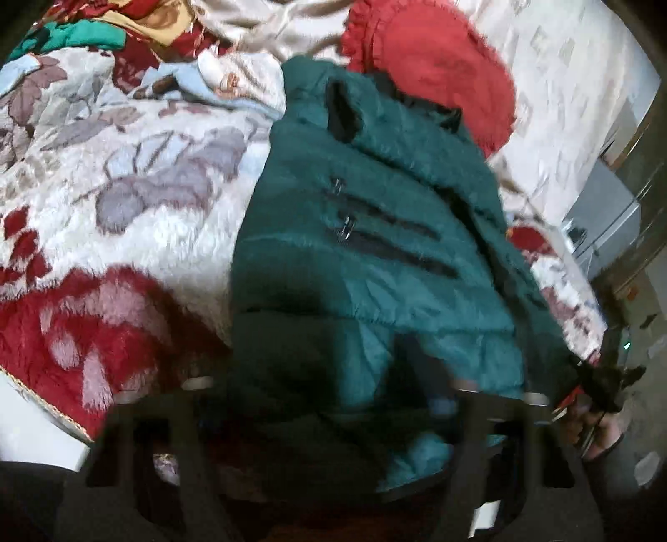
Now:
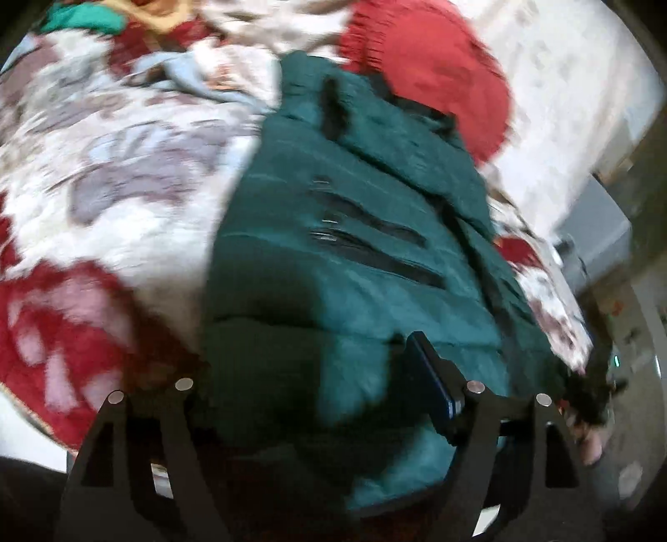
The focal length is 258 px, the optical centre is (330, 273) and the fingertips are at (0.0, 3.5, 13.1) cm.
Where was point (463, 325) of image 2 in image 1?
[477, 313]
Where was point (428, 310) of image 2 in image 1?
[443, 299]
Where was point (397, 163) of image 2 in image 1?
[405, 159]
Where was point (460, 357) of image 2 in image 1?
[474, 344]
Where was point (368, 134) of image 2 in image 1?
[376, 133]
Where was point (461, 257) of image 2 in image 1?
[473, 248]
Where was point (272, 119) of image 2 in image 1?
[284, 124]
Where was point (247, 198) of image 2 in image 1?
[268, 201]
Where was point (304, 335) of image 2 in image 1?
[327, 324]
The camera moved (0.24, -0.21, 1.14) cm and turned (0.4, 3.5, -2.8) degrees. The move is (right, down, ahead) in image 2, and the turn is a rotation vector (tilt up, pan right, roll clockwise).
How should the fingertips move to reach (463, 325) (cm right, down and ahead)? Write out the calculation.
Same point in image 1: (477, 313)
Lens distortion: too large to triangulate
Depth by eye ≈ 14.9 cm
Right of the camera ≈ 8.6 cm
Down from the camera ≈ 3.4 cm
Offset = (right, down, depth) - fingertips = (8.6, 3.4, 14.9) - (0.0, 3.5, 13.1) = (8.6, -0.1, 1.8) cm
Between the fingers? no
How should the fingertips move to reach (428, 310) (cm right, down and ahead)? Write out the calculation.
Same point in image 1: (443, 299)
Lens distortion: small
Without the rotation = (443, 299) rotated by (-0.4, -3.5, 2.8) degrees = (423, 305)
Parallax in x = 423 - 428 = -5 px, too small to triangulate
Depth by eye ≈ 14.2 cm
Right of the camera ≈ 5.7 cm
Down from the camera ≈ 2.2 cm
Offset = (right, down, depth) - fingertips = (5.7, 2.2, 14.2) - (0.0, 3.5, 13.1) = (5.7, -1.3, 1.1) cm
Between the fingers? no
